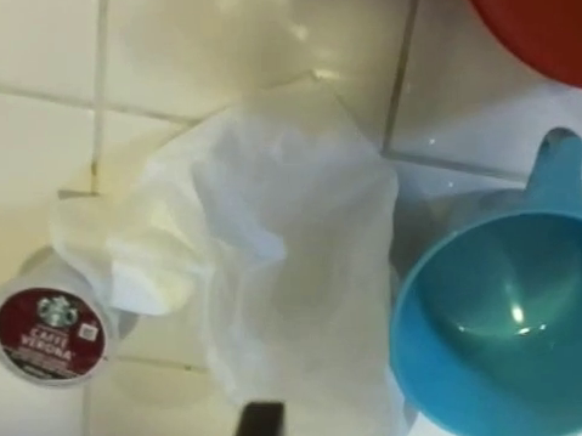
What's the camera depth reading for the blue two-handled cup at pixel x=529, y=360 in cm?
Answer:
37.2 centimetres
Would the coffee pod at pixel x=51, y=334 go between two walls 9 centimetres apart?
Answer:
yes
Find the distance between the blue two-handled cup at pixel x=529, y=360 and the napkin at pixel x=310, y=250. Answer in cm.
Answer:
10.2 centimetres
